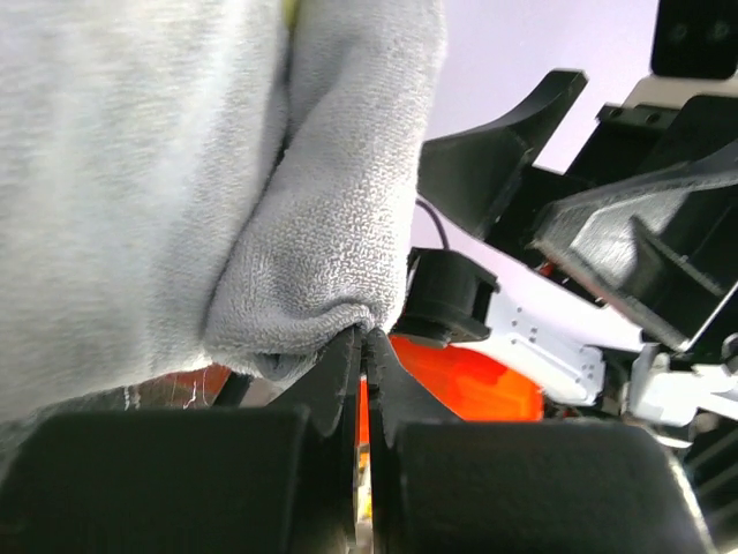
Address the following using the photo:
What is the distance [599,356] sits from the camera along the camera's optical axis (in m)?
0.491

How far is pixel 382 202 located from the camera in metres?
0.133

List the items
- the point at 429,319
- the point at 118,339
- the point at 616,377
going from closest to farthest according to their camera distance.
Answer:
the point at 118,339, the point at 429,319, the point at 616,377

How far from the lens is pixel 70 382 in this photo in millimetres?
88

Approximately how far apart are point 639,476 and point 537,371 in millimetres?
458

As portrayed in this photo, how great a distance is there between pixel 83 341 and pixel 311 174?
0.074 meters

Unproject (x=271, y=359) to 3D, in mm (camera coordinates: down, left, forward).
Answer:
(23, 29, 132)

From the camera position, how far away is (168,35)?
3.31 inches

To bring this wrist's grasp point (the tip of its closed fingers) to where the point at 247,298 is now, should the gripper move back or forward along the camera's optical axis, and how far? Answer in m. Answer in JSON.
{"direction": "back", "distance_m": 0.024}

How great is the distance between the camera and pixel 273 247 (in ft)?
0.419

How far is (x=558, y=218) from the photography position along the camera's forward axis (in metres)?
0.132

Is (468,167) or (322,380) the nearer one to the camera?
(322,380)

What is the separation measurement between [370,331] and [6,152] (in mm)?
96

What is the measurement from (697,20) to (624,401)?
39.8 cm

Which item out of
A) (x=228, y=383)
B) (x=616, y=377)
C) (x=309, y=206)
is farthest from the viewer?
(x=616, y=377)

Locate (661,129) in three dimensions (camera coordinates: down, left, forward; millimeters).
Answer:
(-72, -137, 210)

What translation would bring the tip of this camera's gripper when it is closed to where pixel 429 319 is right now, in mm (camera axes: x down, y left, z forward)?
(15, -54, 253)

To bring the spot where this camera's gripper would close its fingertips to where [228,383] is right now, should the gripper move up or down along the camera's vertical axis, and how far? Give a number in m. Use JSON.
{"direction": "down", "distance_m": 0.031}

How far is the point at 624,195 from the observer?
0.138 meters

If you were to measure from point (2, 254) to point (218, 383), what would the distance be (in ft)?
0.496

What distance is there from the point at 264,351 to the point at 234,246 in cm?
3.2

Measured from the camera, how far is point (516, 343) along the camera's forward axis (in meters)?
0.429

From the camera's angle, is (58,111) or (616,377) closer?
(58,111)

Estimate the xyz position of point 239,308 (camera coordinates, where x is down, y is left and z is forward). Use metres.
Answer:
(0.008, 0.037, 0.125)

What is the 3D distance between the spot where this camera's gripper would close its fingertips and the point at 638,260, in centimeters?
9.8

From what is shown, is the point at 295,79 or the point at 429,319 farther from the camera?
the point at 429,319

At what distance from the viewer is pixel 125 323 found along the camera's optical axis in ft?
0.314
